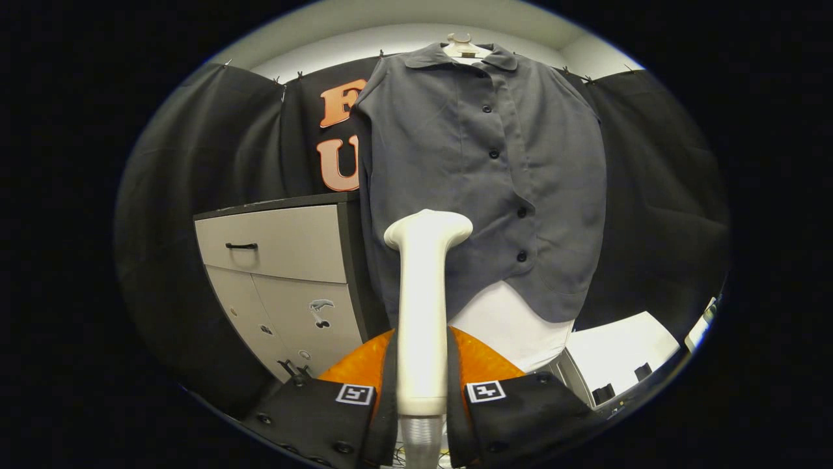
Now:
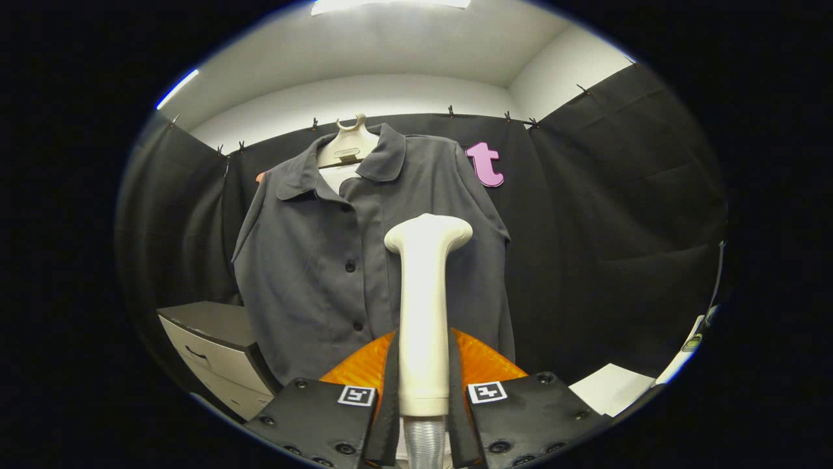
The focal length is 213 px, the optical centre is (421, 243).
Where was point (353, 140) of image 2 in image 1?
[466, 47]
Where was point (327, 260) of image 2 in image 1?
[465, 103]
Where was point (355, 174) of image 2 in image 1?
[481, 62]
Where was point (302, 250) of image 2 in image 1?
[440, 98]
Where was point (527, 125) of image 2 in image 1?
[584, 80]
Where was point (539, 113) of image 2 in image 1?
[594, 74]
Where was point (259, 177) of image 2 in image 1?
[323, 96]
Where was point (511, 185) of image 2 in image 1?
hidden
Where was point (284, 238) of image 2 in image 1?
[419, 90]
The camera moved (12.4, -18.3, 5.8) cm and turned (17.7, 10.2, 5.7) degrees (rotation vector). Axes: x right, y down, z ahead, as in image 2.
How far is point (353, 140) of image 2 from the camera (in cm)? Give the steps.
Match in image 1: (466, 47)
Lens distortion: too large to triangulate
Estimated depth ~ 33.6 cm
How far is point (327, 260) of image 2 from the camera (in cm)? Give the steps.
Match in image 1: (465, 103)
Lens distortion: too large to triangulate
Estimated depth ~ 27.0 cm
